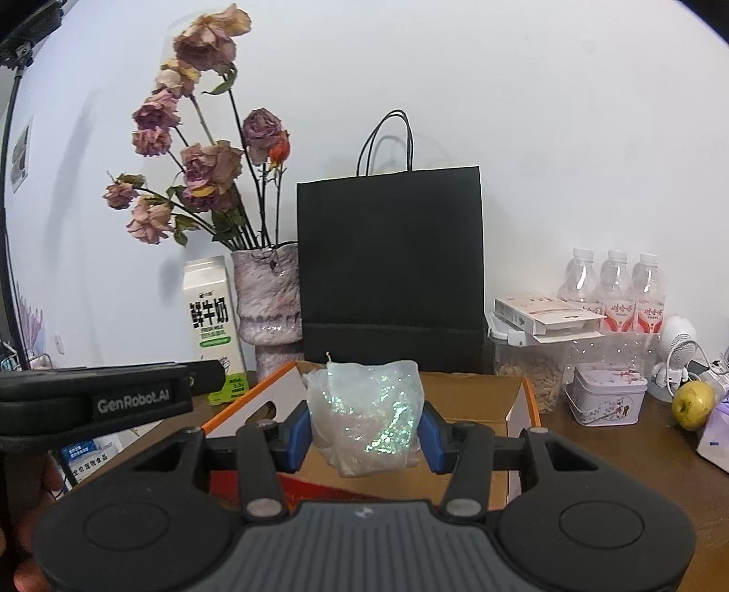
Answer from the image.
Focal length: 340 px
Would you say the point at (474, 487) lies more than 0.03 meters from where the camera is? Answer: Yes
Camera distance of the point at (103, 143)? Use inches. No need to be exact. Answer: 26 inches
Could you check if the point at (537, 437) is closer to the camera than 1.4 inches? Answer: No
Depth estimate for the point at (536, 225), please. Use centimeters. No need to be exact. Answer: 45 centimeters
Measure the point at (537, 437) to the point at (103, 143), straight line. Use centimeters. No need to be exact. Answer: 115 centimeters
